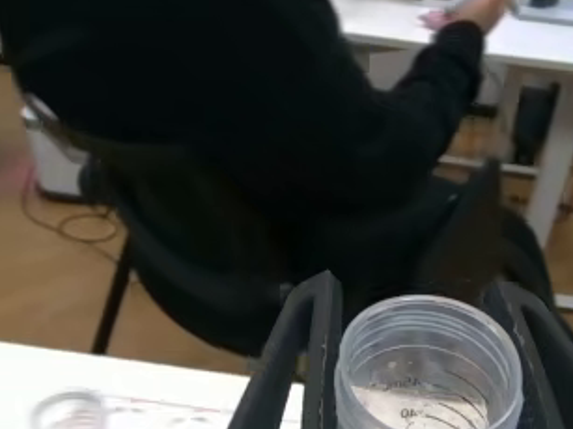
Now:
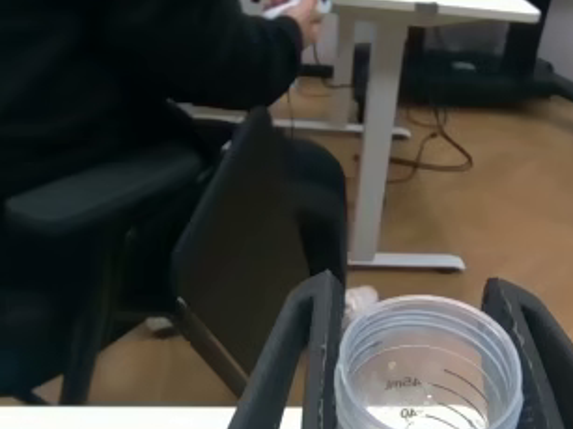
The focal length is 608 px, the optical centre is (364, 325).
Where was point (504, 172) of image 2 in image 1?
out of view
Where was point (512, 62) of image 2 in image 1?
out of view
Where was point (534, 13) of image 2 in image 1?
out of view
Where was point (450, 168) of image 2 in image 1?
out of view
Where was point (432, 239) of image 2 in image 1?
out of view
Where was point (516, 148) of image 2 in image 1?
out of view
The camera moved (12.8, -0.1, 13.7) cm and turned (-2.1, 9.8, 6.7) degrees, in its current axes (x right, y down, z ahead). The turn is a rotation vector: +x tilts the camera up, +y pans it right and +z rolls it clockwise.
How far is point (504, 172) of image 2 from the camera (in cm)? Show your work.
Match in image 1: out of view, so can't triangulate
Depth by eye ~ 228.7 cm
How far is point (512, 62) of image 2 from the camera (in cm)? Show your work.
Match in image 1: out of view, so can't triangulate
Depth by eye ~ 277.7 cm
